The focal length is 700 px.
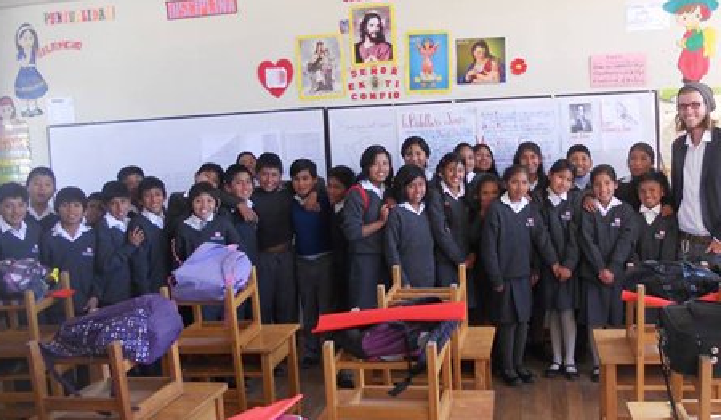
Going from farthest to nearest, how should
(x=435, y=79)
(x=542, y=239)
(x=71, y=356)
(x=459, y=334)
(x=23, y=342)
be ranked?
(x=435, y=79), (x=542, y=239), (x=23, y=342), (x=459, y=334), (x=71, y=356)

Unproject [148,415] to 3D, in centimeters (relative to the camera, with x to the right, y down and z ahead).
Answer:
(-61, 59, 204)

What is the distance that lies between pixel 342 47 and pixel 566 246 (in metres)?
1.98

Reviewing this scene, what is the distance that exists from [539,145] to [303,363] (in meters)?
1.95

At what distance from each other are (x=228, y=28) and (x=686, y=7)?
2886 mm

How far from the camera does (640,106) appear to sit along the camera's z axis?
4143 millimetres

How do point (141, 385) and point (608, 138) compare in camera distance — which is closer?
point (141, 385)

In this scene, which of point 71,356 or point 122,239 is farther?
point 122,239

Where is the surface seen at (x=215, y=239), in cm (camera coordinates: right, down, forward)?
(-76, 16, 377)

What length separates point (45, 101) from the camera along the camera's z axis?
17.1 ft

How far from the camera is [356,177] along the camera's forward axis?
4.34m

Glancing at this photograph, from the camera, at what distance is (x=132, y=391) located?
2207mm

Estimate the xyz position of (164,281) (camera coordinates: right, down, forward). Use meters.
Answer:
(-1.10, 0.40, 4.02)

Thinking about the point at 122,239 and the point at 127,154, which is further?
the point at 127,154

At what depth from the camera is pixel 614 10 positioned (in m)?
4.13

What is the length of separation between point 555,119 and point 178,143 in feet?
8.29

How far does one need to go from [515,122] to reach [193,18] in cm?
227

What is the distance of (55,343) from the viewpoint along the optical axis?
2086mm

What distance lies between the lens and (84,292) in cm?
378

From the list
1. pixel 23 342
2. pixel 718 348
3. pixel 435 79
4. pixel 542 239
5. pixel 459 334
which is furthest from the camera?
pixel 435 79

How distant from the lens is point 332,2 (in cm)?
458

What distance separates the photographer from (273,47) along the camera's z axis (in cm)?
469

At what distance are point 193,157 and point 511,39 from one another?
2.27 metres
